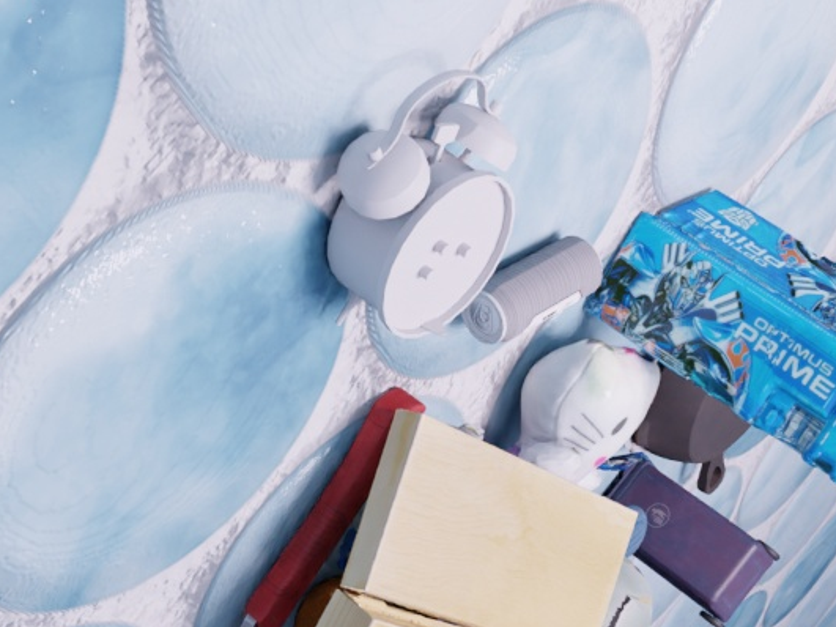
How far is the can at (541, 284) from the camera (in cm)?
98.3
